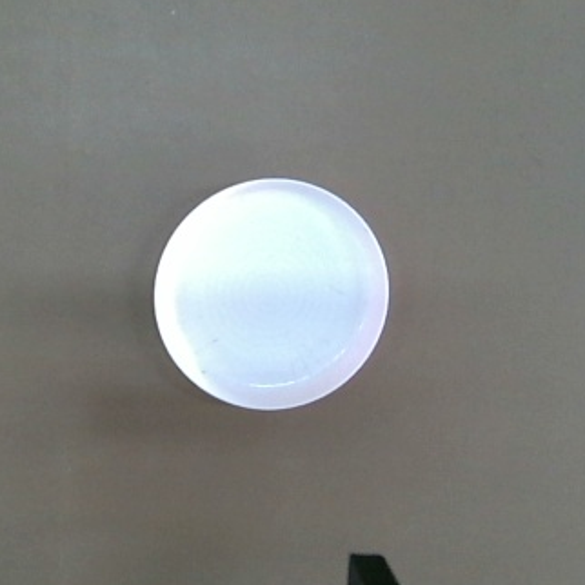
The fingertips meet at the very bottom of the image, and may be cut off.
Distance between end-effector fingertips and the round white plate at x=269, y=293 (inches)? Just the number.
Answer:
16
